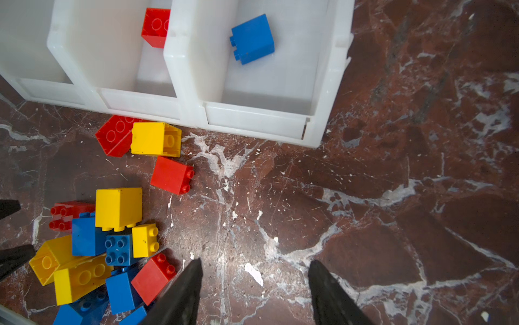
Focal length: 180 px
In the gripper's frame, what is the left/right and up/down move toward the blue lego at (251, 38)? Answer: left 0.2 inches; up 4.4 inches
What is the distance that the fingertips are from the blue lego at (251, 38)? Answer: 7.8 inches
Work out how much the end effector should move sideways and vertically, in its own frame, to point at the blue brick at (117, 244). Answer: left 6.0 inches; down 3.1 inches
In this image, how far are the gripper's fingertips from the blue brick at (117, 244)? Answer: 7.5 inches
